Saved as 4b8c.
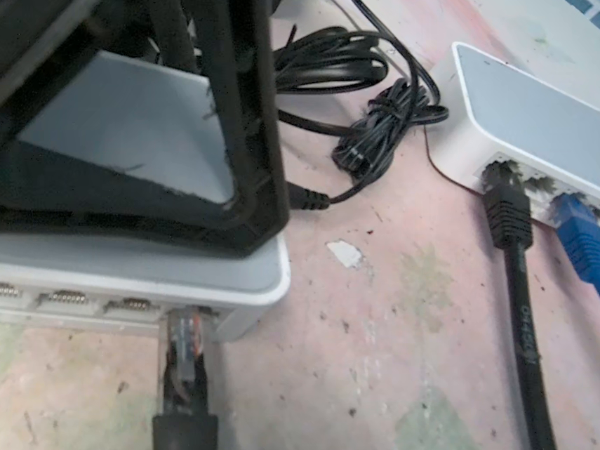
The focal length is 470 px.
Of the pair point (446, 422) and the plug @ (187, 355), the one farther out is point (446, 422).
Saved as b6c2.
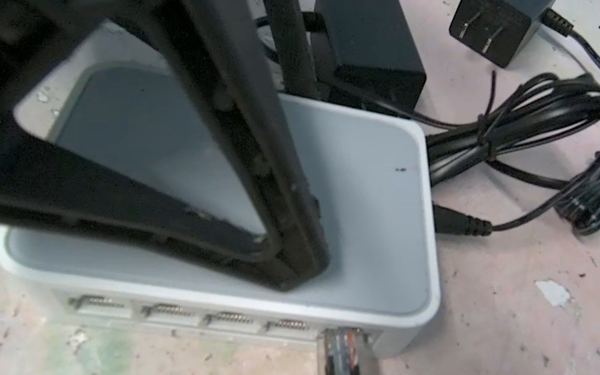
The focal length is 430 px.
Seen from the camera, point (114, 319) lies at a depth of 0.112 meters.
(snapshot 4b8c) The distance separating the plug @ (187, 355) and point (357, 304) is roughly 0.072 meters.
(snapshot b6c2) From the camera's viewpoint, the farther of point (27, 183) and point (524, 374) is point (524, 374).
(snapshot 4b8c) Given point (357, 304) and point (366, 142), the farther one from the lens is point (366, 142).
